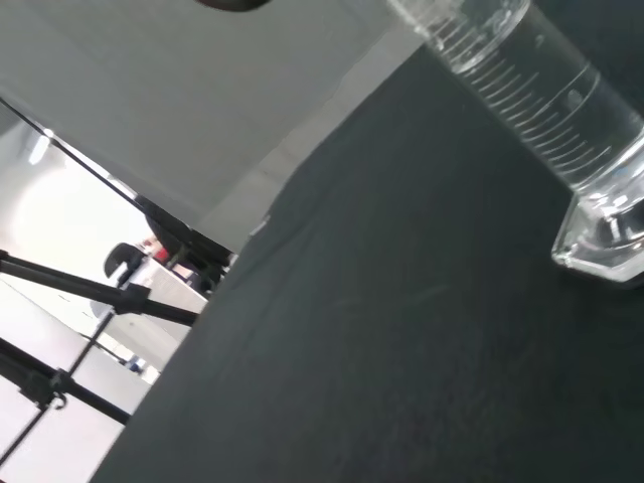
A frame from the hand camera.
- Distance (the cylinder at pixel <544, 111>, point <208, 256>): 346.7 centimeters.
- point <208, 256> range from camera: 355.2 centimeters.
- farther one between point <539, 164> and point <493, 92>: Point <539, 164>.
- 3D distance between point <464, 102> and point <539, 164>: 18.1 centimeters.
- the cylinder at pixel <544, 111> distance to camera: 16.4 centimeters.
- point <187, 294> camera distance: 310.4 centimeters.
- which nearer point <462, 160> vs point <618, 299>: Point <618, 299>.
